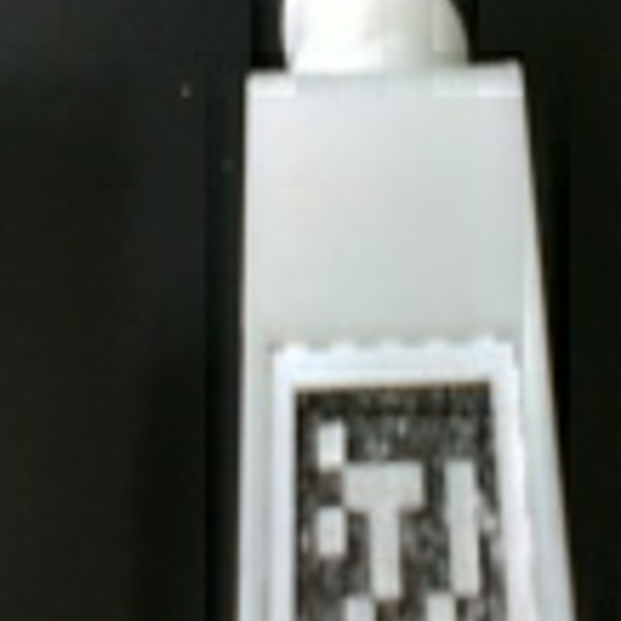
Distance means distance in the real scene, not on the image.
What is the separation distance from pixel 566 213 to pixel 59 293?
7.3 cm

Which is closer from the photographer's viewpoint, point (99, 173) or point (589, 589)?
point (589, 589)

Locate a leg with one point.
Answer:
(401, 316)

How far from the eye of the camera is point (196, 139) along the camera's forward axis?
0.14 metres

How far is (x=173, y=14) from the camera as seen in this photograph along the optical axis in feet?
0.47

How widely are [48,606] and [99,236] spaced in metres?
0.03

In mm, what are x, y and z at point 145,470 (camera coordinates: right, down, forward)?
(-22, 12, 119)

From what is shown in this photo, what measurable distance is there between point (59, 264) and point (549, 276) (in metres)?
0.07

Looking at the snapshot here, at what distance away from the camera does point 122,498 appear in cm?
11.8

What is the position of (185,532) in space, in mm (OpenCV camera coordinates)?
(-16, 16, 116)

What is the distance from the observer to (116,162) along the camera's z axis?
135 millimetres

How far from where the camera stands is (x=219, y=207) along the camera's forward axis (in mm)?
132

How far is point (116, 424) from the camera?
122 millimetres

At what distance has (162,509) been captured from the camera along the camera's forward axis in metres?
0.12

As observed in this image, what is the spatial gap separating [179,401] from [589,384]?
5.6 cm

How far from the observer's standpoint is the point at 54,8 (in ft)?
0.47
